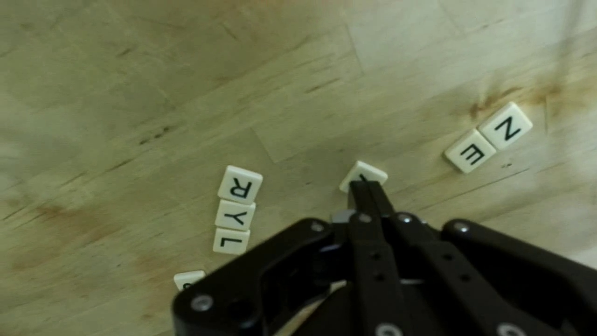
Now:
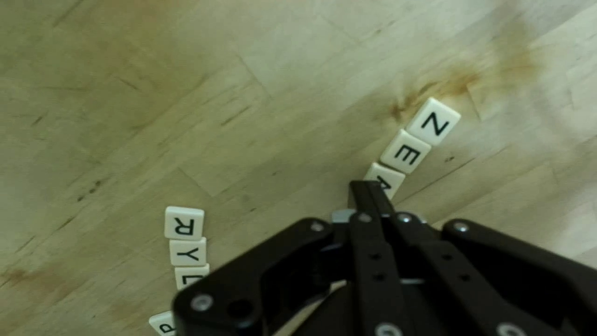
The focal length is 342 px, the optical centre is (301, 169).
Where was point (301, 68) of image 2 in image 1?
[401, 49]
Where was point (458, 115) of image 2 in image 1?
[530, 124]
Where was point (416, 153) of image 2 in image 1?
[480, 154]
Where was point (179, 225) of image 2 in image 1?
[235, 185]
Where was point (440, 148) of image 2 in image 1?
[504, 153]
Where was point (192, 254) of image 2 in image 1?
[239, 217]
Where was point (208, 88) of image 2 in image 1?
[306, 52]
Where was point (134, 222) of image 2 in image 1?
[189, 176]
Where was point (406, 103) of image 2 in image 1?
[485, 103]
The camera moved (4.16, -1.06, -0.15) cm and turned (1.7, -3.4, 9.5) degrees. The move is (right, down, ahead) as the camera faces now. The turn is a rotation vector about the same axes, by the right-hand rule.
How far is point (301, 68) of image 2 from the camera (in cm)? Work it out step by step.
Match in image 1: (401, 49)
Lens distortion: small
With the camera's turn undone = (401, 49) rotated by (-1.7, 3.4, -9.5) degrees = (401, 42)
Parallax in x = 401 - 301 = 100 px
Pixels from centre = 401 - 301 = 100 px
Depth = (focal length * move right - pixels from centre * move ahead) / parallax = (342 * 4.16 - 100 * (-0.15)) / 100 = (1422.72 - (-15)) / 100 = 1437.72 / 100 = 14.4 cm
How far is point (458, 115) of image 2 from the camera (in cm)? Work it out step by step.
Match in image 1: (530, 124)
Lens distortion: small
With the camera's turn undone = (530, 124) rotated by (-1.7, 3.4, -9.5) degrees = (549, 92)
Parallax in x = 549 - 458 = 91 px
Pixels from centre = 549 - 301 = 248 px
Depth = (focal length * move right - pixels from centre * move ahead) / parallax = (342 * 4.16 - 248 * (-0.15)) / 91 = (1422.72 - (-37.2)) / 91 = 1459.92 / 91 = 16.0 cm
